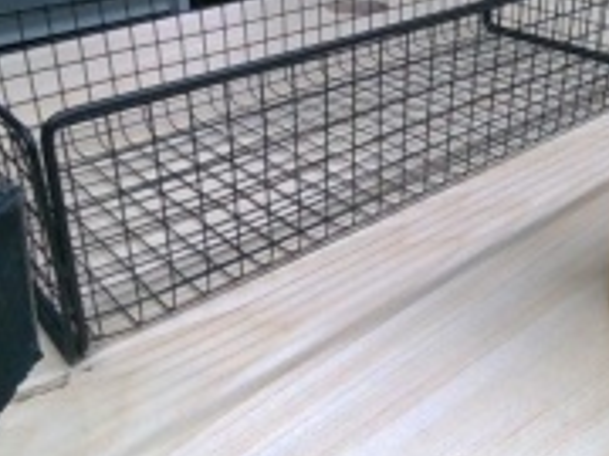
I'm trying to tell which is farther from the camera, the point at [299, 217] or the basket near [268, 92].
the basket near [268, 92]
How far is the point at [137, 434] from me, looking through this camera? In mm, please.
207 millimetres
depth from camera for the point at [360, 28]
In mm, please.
525 millimetres
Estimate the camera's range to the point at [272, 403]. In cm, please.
21.5 centimetres
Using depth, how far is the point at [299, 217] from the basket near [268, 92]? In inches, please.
5.6 inches
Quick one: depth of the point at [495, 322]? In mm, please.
241 millimetres
